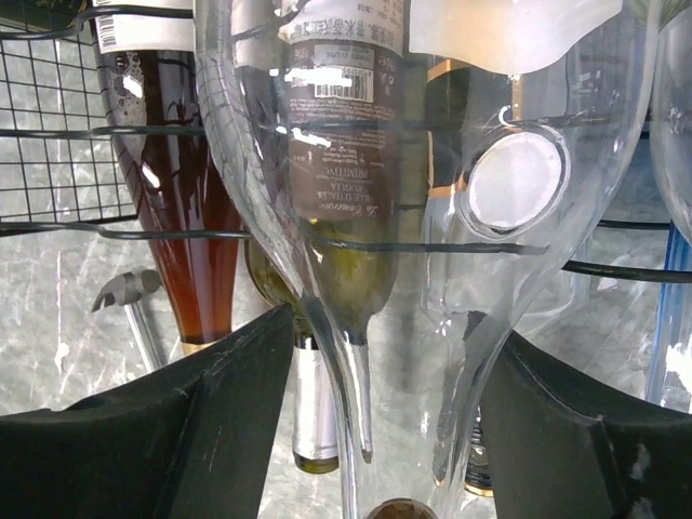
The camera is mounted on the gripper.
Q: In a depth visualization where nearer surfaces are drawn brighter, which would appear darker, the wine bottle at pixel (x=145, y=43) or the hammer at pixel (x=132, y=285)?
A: The hammer.
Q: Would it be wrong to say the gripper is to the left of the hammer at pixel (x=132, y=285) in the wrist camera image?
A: Yes.
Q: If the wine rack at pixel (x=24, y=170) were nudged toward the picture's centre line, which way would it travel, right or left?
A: Right.
